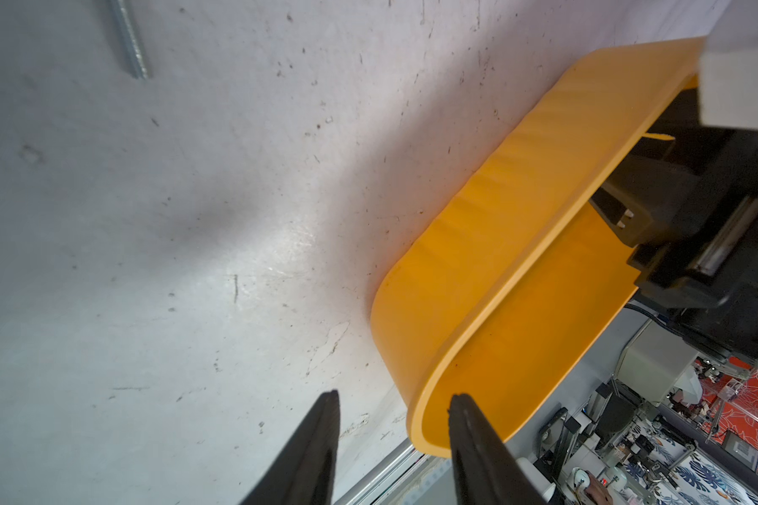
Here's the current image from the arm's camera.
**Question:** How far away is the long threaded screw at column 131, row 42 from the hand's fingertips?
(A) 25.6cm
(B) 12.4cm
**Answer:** (B) 12.4cm

